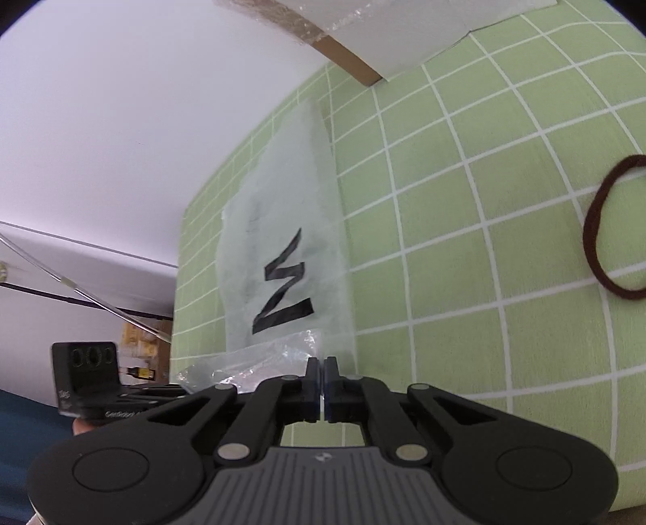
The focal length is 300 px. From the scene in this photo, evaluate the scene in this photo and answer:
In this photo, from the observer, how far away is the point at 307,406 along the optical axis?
3.44 inches

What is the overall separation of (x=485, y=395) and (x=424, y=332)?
53mm

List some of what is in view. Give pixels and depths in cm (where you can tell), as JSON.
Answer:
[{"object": "brown hair tie", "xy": [593, 229]}, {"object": "bag", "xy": [282, 202], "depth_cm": 27.7}]

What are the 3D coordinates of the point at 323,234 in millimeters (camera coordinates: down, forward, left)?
(-38, 233, 3)

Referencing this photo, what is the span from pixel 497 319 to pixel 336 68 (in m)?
0.285

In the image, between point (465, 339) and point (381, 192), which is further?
point (381, 192)

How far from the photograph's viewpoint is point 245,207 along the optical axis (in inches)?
12.80

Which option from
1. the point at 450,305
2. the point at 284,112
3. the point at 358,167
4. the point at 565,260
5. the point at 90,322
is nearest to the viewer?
the point at 565,260

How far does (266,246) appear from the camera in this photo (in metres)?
0.284

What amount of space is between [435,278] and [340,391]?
0.103 meters

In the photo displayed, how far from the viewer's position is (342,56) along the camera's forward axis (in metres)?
0.192

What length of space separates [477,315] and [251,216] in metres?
0.250

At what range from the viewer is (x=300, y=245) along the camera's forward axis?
0.248 metres

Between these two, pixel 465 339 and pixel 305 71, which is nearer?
pixel 465 339

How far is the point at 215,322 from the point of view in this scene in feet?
1.150

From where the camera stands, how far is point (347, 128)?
235 mm

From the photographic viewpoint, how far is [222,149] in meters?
0.397

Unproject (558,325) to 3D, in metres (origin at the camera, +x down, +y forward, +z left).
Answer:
(0.021, 0.116, -0.116)
